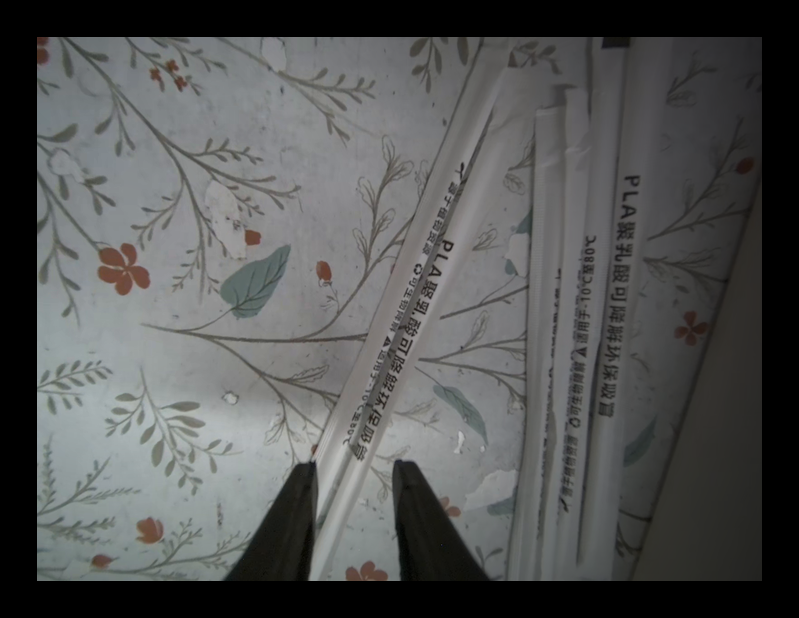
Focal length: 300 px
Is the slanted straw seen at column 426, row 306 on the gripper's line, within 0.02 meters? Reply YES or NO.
NO

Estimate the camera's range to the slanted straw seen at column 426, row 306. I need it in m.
The camera sees the slanted straw seen at column 426, row 306 at a depth of 0.119 meters.

